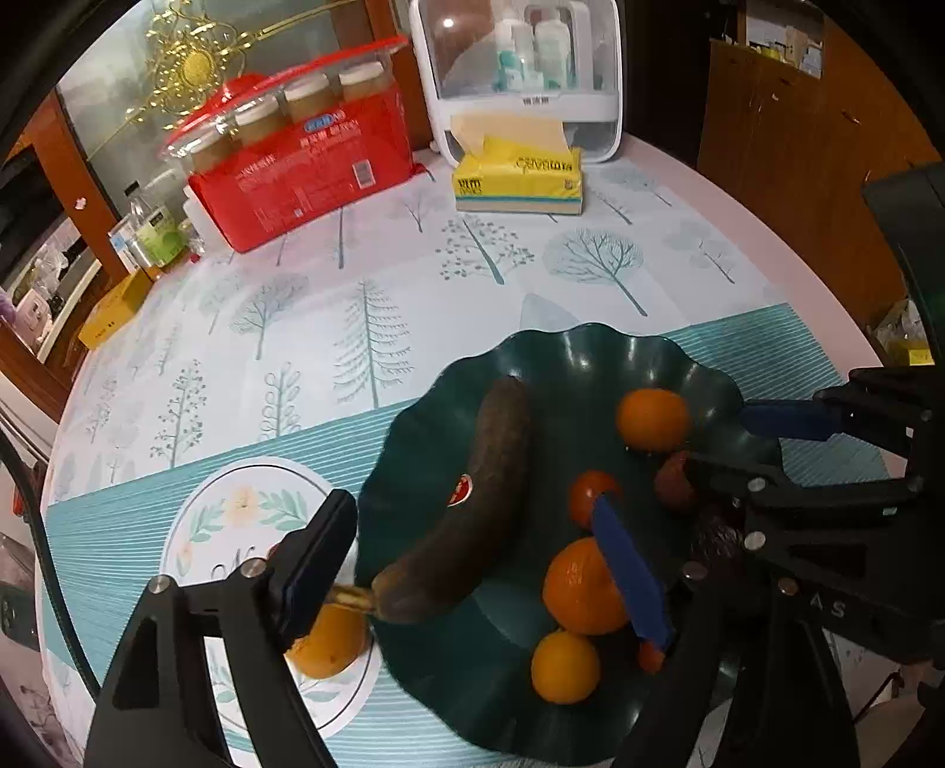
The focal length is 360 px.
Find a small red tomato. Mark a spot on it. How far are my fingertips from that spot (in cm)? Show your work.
Where the fingertips would meet: pixel (469, 495), depth: about 13.1 cm
Small red tomato: pixel (592, 484), depth: about 16.2 cm
Forward = object depth - fingertip depth = 16.2 - 13.1 = 3.1 cm
Right of the fingertips: about 5.8 cm
Down from the fingertips: about 0.5 cm
Total distance = sqrt(forward^2 + right^2 + down^2) = sqrt(3.1^2 + 5.8^2 + 0.5^2) = 6.6 cm
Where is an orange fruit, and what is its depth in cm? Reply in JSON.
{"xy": [582, 598], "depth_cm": 12.5}
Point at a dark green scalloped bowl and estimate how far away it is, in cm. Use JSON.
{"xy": [464, 662], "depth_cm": 14.1}
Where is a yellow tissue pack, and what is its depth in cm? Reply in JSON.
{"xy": [510, 177], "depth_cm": 31.4}
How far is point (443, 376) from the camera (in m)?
0.21
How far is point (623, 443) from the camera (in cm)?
19.3
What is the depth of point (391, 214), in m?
0.39
